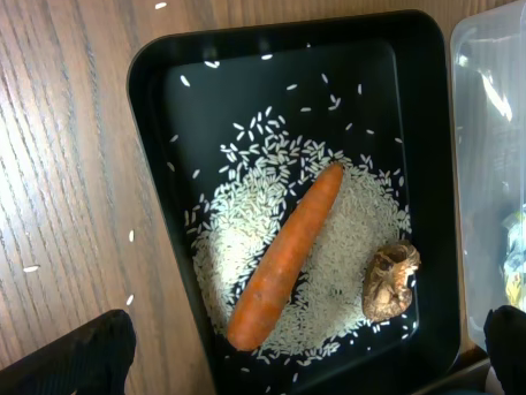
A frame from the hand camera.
Ignore everything else; how wide is the carrot @ (264, 298)? Reply in plain English.
2.4 centimetres

What does the carrot @ (264, 298) measure lengthwise? Reply in plain English.
Looks like 13.5 centimetres.

